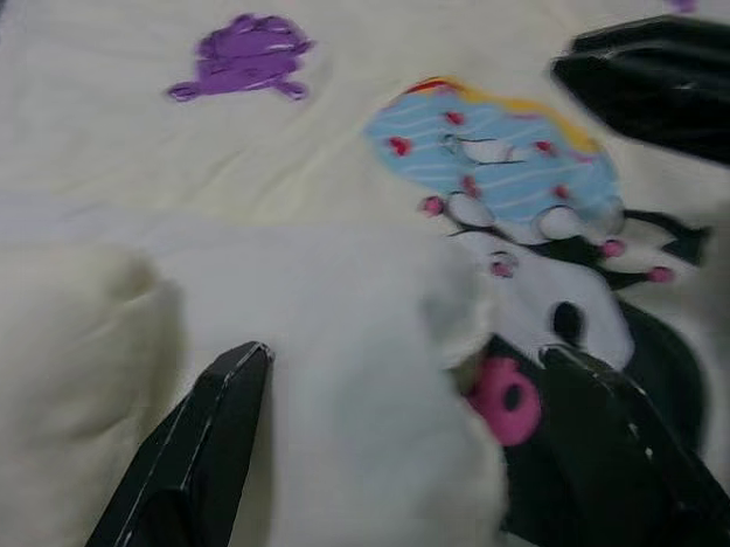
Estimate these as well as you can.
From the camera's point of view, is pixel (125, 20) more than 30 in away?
No
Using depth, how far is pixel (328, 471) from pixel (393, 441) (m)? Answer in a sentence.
The distance of pixel (328, 471) from pixel (393, 441) is about 0.014 m.
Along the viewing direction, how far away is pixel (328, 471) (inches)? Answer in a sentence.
Seen from the camera, pixel (328, 471) lies at a depth of 3.8 in.
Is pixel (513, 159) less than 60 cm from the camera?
Yes
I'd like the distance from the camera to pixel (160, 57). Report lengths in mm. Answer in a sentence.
Seen from the camera, pixel (160, 57) lies at a depth of 338 mm.
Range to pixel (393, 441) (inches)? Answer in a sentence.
Along the camera's viewing axis, pixel (393, 441) is 3.9 in out.
